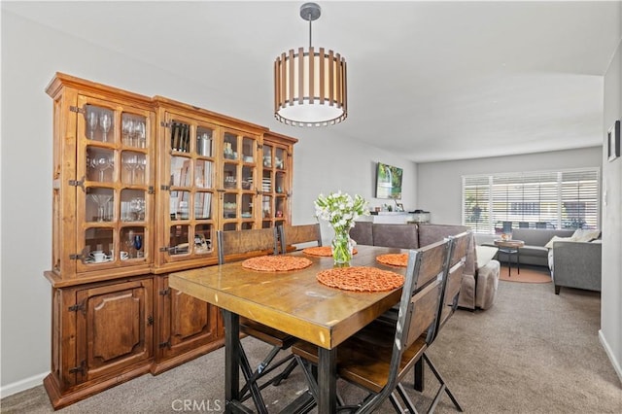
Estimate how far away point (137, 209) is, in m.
2.176
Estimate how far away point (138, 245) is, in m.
2.180
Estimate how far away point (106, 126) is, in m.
2.023
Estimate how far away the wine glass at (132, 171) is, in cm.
215.8
